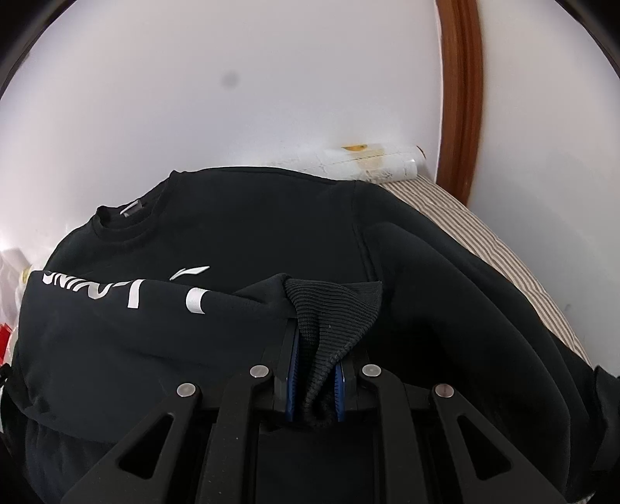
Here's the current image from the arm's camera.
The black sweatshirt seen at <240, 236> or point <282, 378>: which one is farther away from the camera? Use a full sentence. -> Between point <282, 378> and the black sweatshirt seen at <240, 236>, the one that lies farther from the camera is the black sweatshirt seen at <240, 236>.
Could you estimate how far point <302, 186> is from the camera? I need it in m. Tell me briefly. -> The z-distance from the camera to point <302, 186> is 0.273 meters.
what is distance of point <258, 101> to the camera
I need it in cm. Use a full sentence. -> Seen from the camera, point <258, 101> lies at a depth of 27.0 centimeters.
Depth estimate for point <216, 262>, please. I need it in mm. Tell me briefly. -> The camera sees point <216, 262> at a depth of 219 millimeters.
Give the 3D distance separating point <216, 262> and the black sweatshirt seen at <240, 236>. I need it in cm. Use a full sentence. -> The vector from point <216, 262> to the black sweatshirt seen at <240, 236> has a length of 3.7 centimeters.
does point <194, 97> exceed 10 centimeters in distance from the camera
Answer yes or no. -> yes
